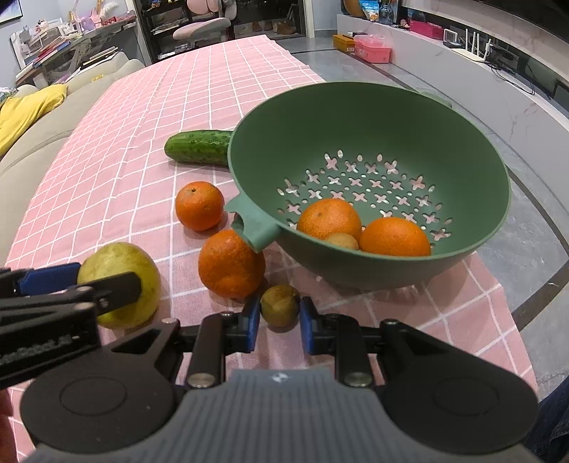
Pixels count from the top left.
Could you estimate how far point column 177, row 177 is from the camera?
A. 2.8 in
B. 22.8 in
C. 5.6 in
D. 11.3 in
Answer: D
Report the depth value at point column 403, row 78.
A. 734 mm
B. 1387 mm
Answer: B
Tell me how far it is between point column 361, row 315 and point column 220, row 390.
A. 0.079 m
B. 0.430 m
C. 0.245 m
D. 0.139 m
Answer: D
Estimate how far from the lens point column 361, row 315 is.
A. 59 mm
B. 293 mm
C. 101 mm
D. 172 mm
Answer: D
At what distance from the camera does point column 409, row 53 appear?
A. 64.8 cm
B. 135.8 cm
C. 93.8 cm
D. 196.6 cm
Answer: B
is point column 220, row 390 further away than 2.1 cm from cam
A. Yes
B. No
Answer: A
